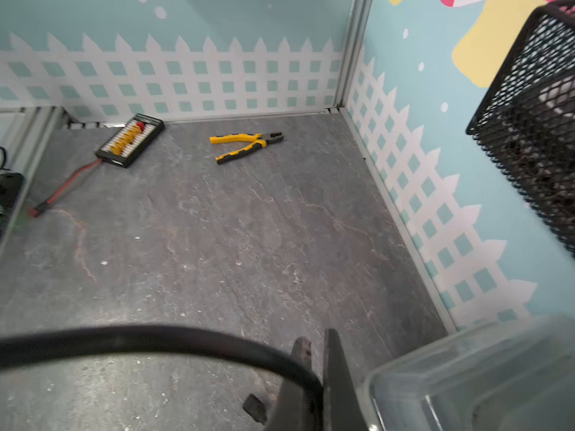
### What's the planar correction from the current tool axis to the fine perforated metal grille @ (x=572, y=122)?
15.5cm right, 6.8cm up.

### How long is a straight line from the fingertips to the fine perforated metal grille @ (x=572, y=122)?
19.4cm.

